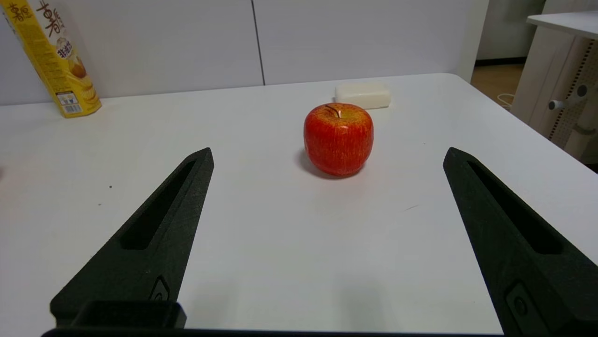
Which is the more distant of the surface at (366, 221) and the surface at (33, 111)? surface at (33, 111)
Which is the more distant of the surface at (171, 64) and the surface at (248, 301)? surface at (171, 64)
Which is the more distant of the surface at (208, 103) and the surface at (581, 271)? surface at (208, 103)
